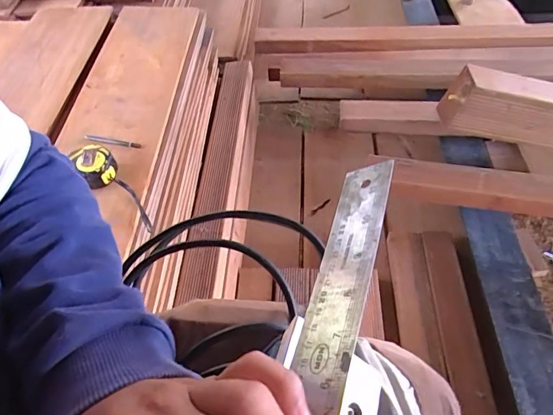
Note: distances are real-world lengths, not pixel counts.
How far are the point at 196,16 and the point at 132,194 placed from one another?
593 millimetres

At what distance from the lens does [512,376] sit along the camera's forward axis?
71.1 cm

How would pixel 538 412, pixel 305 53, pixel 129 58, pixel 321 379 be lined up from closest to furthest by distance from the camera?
1. pixel 321 379
2. pixel 538 412
3. pixel 129 58
4. pixel 305 53

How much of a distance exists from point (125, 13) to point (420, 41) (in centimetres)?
82.2

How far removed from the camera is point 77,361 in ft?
0.730

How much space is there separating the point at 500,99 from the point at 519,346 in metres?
0.469

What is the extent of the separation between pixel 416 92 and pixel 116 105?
2.309 feet

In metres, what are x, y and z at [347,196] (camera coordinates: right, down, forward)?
(0.048, -0.008, 0.294)

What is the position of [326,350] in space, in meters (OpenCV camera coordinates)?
(0.025, 0.071, 0.214)

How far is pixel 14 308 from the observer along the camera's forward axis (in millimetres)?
257

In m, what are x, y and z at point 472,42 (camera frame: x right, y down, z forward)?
(0.551, -0.465, 1.214)

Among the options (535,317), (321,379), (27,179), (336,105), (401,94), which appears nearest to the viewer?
(321,379)

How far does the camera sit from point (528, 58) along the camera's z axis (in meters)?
1.155

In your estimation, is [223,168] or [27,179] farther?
[223,168]

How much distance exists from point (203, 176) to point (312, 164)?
293 mm

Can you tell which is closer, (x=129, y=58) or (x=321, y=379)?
(x=321, y=379)

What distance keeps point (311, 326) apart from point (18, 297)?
177 mm

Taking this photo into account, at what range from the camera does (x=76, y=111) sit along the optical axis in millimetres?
832

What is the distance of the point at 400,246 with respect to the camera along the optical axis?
3.144 ft

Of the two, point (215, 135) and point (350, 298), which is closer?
point (350, 298)

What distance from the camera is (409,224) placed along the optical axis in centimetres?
96.9

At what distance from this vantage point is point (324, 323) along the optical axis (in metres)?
0.228

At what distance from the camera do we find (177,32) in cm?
102.6
